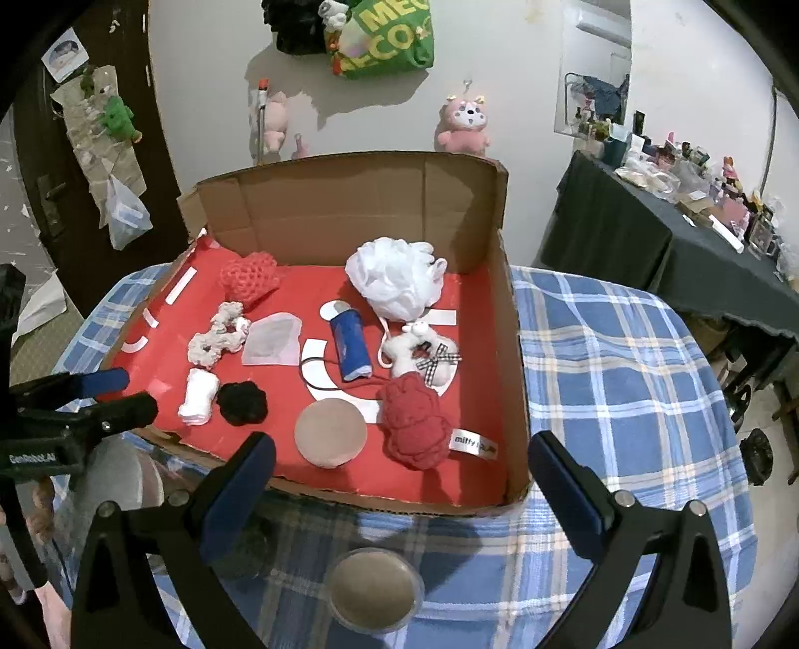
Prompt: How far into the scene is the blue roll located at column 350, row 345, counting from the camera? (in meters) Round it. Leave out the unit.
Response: 0.25

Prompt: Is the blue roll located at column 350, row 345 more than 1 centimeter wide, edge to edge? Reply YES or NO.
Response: YES

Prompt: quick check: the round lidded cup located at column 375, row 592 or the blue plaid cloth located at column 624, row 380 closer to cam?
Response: round lidded cup

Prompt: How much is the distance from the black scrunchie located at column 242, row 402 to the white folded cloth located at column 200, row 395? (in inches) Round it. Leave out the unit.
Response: 2

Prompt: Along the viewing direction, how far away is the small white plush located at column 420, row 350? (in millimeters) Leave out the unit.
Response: 254

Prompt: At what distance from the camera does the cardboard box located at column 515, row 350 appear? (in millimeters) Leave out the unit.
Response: 180

